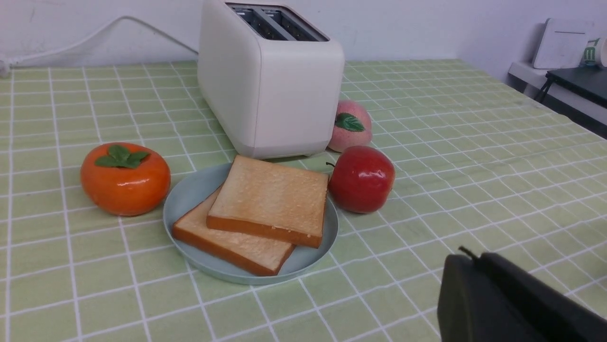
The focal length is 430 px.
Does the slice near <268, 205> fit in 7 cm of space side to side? nope
